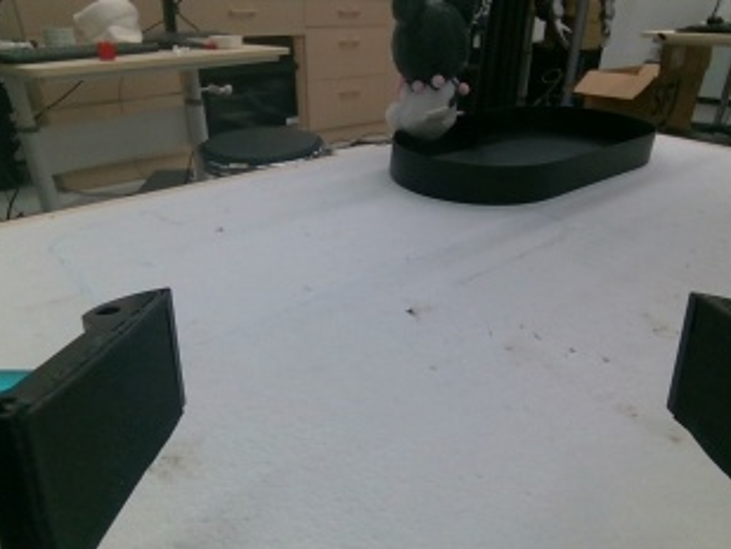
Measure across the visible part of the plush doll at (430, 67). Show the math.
Real size ≈ 5.1 cm
Edges: (399, 66), (462, 70)
Size in pixels = √((462 − 399)² + (70 − 66)²) = 63 px
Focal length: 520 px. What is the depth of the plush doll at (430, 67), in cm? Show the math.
Distance = focal length × real size / size in pixels = 520 × 5.1 / 63 = 42.1 cm
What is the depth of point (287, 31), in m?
2.472
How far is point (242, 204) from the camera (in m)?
0.381
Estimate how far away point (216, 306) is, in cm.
25.5
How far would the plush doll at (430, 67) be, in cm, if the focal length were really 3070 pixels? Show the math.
Distance = focal length × real size / size in pixels = 3070 × 5.1 / 63 = 248.5 cm
